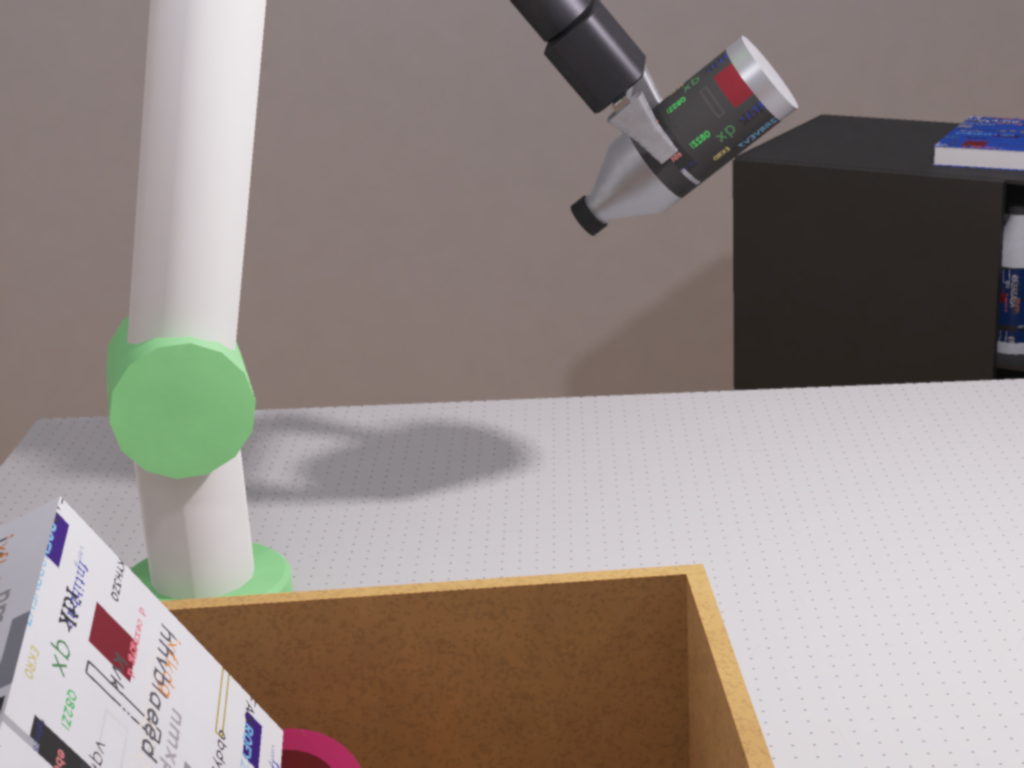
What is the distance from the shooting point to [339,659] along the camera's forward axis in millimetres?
957

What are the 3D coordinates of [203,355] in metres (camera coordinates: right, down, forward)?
(-0.219, -0.020, 1.165)

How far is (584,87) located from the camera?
1.212m

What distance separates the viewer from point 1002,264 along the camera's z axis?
2080 mm

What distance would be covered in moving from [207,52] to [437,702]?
1.530 feet

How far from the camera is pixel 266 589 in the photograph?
4.112 feet

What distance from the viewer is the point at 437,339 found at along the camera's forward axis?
3.598 meters

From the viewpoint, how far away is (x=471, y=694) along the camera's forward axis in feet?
3.182

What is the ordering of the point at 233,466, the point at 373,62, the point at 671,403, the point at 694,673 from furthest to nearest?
1. the point at 373,62
2. the point at 671,403
3. the point at 233,466
4. the point at 694,673

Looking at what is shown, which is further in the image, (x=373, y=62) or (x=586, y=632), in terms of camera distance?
(x=373, y=62)

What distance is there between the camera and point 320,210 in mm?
3447

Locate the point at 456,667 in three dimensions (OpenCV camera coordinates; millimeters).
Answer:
(-33, 166, 963)

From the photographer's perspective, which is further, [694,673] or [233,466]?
[233,466]

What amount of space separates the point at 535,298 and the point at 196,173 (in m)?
2.493

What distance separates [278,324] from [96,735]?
2829mm

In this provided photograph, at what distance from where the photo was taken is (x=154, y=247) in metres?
1.159

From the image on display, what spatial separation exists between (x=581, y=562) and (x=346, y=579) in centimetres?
19.3
